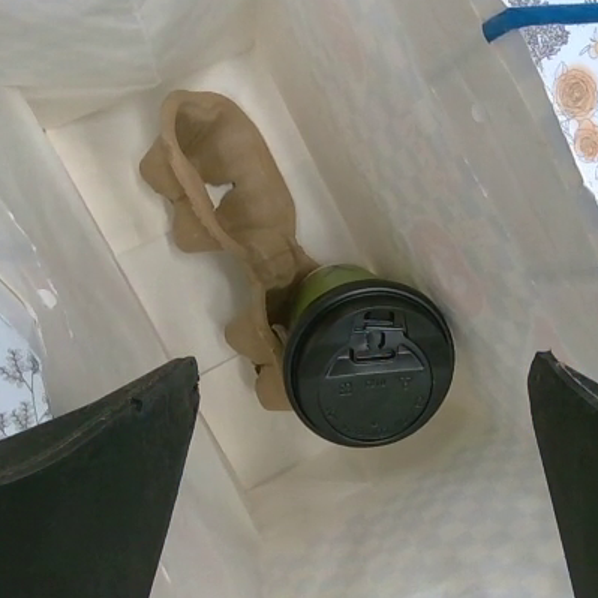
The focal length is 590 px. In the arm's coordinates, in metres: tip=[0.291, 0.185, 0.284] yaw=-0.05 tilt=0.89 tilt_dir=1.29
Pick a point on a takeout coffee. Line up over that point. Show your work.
Takeout coffee: at (369, 361)
Where the gripper would land: (282, 329)
Offset right in the image ~ 0.040 m
Offset up in the image ~ -0.015 m
Image right, in the arm's axes = (cos(yaw), sin(yaw)) = (cos(-0.05), sin(-0.05)) = (0.999, -0.050)
Image up, in the arm's axes = (-sin(yaw), cos(yaw)) = (0.050, 0.999)
Move = offset right * image right + offset up * image up = 0.040 * (0.999, -0.050) + (-0.015) * (0.050, 0.999) = (0.039, -0.017) m
New position = tip + move = (0.291, 0.185) + (0.039, -0.017) = (0.330, 0.168) m
Length of the move = sqrt(0.039**2 + (-0.017)**2) = 0.043 m
Lined up already (within 0.02 m)? 0.043 >= 0.02, so no
